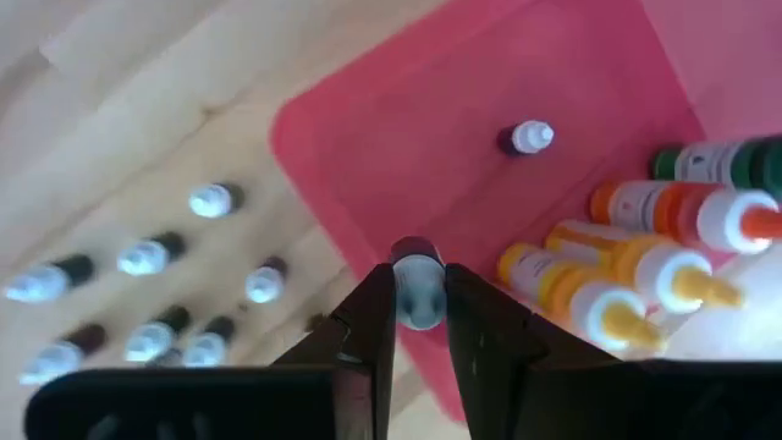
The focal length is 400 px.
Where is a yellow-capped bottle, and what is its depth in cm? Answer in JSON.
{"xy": [664, 269], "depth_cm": 17.0}
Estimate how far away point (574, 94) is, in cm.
25.6
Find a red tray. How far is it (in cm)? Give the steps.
Position in the image: (400, 171)
Endpoints: (327, 230), (649, 21)
Size in the image = √((649 - 327)² + (230 - 21)²) = 384 px
Physical size ≈ 24.9 cm
Depth = focal length · physical size / size in the image = 400 · 24.9 / 384 = 25.9 cm
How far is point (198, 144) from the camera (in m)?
0.236
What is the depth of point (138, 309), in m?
0.241
